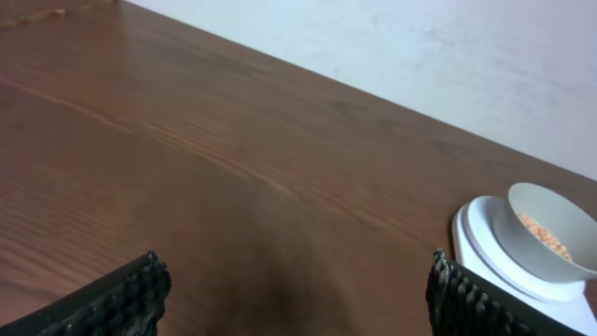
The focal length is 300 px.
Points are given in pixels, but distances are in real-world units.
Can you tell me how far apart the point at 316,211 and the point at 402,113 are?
1.137ft

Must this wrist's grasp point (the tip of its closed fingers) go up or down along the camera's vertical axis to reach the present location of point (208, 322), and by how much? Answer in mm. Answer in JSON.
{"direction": "down", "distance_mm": 93}

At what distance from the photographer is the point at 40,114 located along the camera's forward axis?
359 millimetres

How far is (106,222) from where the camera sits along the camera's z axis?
0.285m

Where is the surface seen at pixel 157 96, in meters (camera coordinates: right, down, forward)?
(-0.211, -0.105, 0.442)

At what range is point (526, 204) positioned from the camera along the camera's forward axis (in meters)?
0.387

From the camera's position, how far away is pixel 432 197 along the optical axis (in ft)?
1.444

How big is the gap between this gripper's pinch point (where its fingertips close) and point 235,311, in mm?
195

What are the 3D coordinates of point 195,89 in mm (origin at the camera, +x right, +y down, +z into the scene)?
(-168, -126, 482)

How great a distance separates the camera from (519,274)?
328mm

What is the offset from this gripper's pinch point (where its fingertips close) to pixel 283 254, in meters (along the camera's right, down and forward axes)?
(-0.017, 0.055, 0.215)

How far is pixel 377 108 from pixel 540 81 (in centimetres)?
29.0

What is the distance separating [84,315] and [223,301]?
21.4cm

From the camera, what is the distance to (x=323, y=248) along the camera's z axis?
1.076 feet

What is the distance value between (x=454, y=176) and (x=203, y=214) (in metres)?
0.396

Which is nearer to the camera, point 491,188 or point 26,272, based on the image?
point 26,272

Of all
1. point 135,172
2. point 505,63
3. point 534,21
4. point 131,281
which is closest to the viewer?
point 131,281

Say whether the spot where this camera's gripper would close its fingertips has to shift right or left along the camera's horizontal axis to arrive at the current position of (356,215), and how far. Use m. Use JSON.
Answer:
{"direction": "right", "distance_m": 0.070}

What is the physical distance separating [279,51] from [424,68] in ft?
0.963

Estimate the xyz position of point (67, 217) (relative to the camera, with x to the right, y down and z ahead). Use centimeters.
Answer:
(-21.7, 4.6, 27.8)

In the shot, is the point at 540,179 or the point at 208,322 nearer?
the point at 208,322

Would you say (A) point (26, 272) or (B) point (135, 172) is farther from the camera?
(B) point (135, 172)

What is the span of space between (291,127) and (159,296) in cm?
39.6

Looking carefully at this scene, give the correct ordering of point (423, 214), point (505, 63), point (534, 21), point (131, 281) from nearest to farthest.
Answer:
point (131, 281) < point (423, 214) < point (534, 21) < point (505, 63)

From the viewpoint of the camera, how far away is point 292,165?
0.411 meters

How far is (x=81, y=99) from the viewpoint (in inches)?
15.56

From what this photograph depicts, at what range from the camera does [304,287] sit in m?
0.290
